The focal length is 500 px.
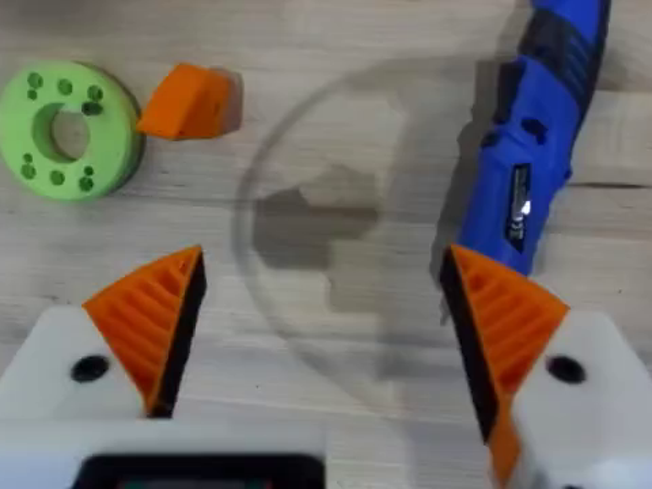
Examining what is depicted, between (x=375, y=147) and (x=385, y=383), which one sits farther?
(x=385, y=383)

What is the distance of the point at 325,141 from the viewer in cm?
32.6

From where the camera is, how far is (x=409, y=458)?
37.5 cm

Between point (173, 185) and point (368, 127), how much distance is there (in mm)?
137

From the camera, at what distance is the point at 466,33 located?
308 millimetres

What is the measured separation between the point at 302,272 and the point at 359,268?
0.04 metres

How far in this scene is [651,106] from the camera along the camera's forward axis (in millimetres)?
314

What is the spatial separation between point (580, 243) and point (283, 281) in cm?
20.2

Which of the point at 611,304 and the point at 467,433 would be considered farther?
the point at 467,433

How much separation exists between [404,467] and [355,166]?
0.750ft

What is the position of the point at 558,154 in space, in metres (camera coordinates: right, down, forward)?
(0.133, -0.052, 0.285)

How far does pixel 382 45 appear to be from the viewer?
0.31 m

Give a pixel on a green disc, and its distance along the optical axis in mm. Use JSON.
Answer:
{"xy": [68, 112], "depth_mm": 324}

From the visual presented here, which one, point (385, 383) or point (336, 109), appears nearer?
point (336, 109)

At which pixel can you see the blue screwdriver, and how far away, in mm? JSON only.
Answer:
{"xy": [533, 136], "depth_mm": 283}

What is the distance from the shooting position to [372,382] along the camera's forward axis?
36.2 cm

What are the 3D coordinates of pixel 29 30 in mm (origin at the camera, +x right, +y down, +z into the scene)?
(-193, -139, 317)

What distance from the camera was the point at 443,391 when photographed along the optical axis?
0.36 m

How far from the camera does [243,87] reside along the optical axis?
320mm
